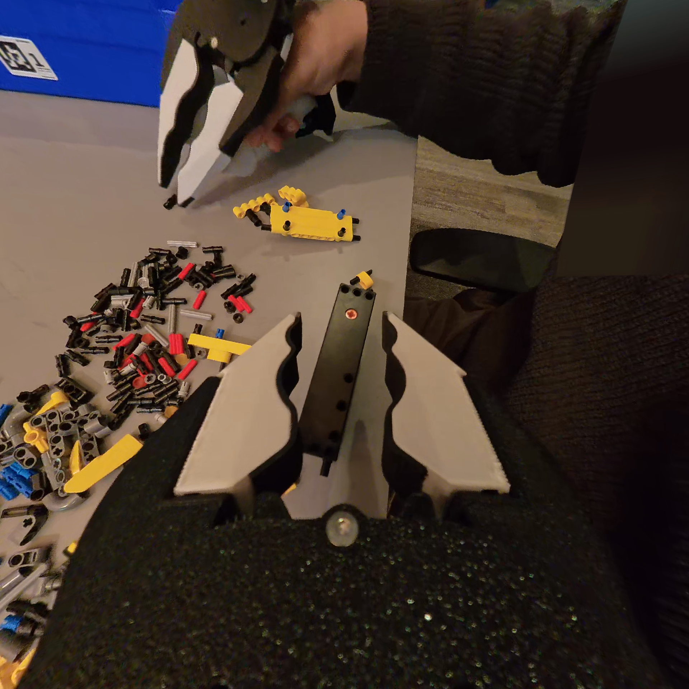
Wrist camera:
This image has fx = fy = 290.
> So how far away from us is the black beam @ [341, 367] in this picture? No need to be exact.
Approximately 16 cm.
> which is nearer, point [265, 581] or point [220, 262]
Point [265, 581].
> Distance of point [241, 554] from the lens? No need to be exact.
Approximately 5 cm.
